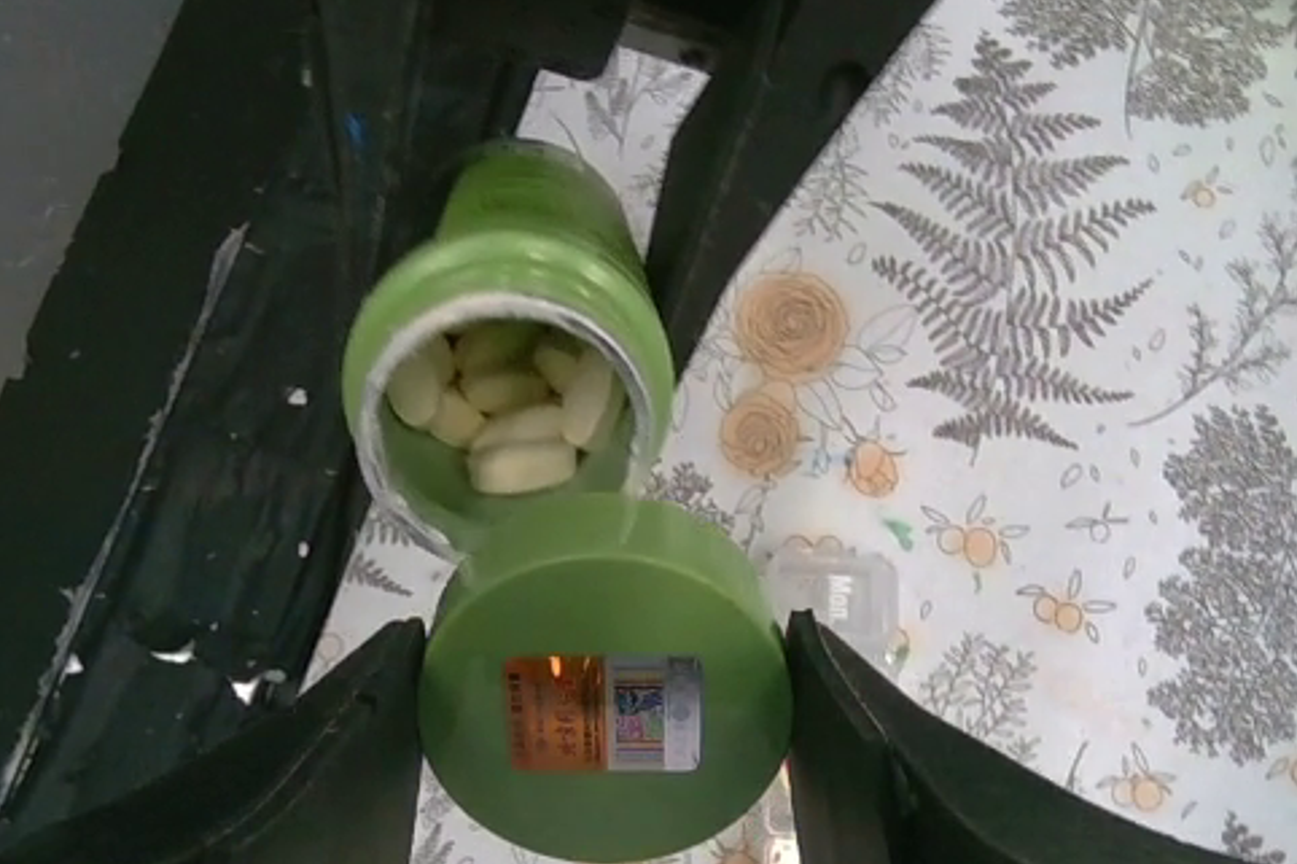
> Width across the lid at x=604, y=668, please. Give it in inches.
Close to 1.8 inches.
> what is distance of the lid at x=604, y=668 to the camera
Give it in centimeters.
Maybe 13.2 centimeters.
